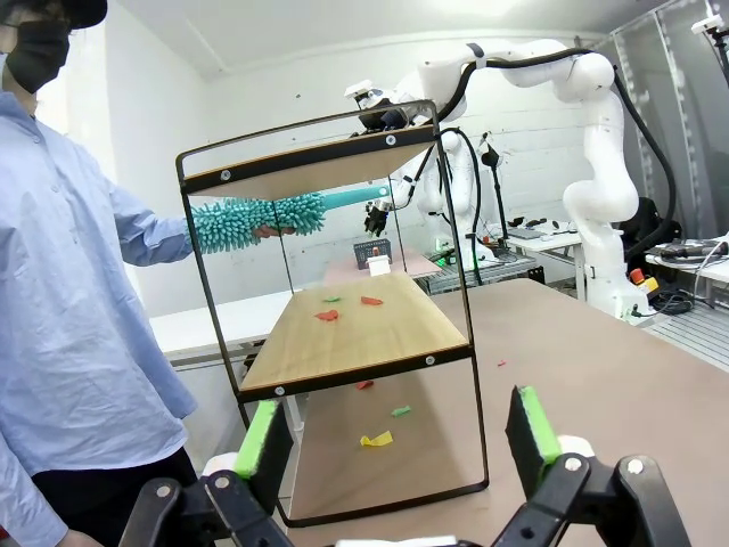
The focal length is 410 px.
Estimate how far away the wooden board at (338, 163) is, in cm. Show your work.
Real size ≈ 19.5 cm
Endpoints: (191, 193), (432, 145)
Size in pixels = √((432 − 191)² + (193 − 145)²) = 246 px
Depth = focal length × real size / size in pixels = 410 × 19.5 / 246 = 32.5 cm
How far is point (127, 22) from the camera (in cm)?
189.1
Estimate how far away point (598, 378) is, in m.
0.51
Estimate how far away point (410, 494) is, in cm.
38.2
